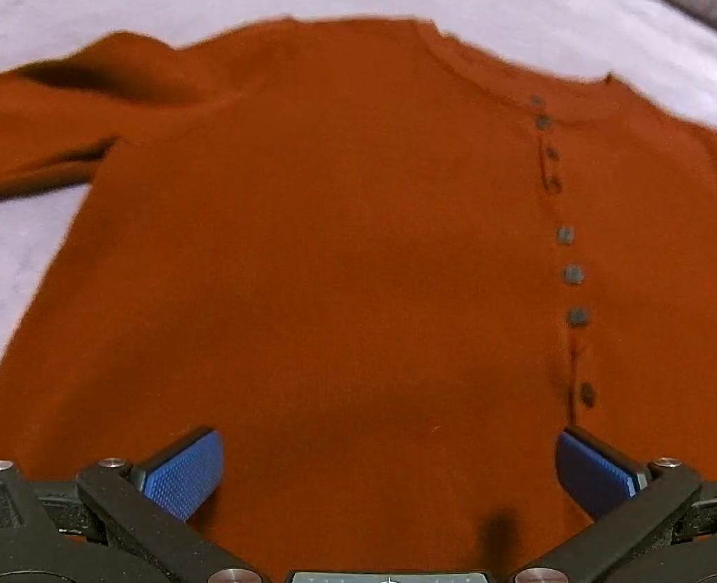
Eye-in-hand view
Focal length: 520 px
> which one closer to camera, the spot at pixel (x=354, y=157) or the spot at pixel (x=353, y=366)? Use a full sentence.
Of the spot at pixel (x=354, y=157) and the spot at pixel (x=353, y=366), the shallower in depth is the spot at pixel (x=353, y=366).
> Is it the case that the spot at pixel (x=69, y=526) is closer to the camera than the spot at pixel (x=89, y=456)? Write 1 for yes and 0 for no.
1
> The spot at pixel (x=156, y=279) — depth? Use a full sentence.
The camera sees the spot at pixel (x=156, y=279) at a depth of 20.0 cm.
